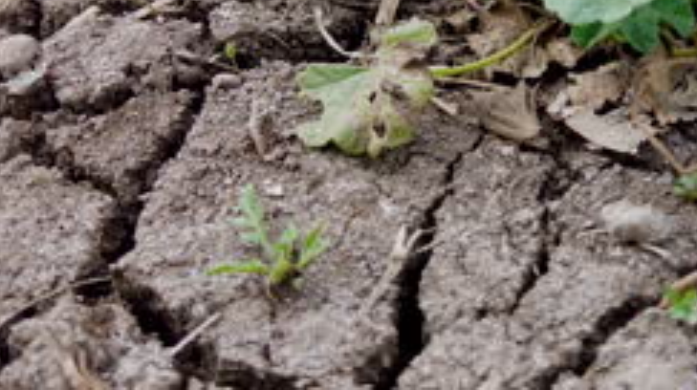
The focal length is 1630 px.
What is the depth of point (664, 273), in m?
0.47
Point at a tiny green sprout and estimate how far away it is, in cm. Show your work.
Pixel: (271, 248)
Opposite edges: (233, 222), (308, 265)
Apparent size = √((308 − 233)² + (265 − 222)²) = 86 px
Actual size ≈ 2.5 cm
Depth = focal length × actual size ÷ apparent size = 1630 × 2.5 ÷ 86 = 47.4 cm
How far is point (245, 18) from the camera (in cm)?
55.7
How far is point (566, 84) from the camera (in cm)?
52.8
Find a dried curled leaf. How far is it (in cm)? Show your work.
Pixel: (371, 96)
Opposite edges: (308, 144), (434, 38)
Apparent size = √((434 − 308)² + (144 − 38)²) = 165 px
Actual size ≈ 5.1 cm
Depth = focal length × actual size ÷ apparent size = 1630 × 5.1 ÷ 165 = 50.4 cm
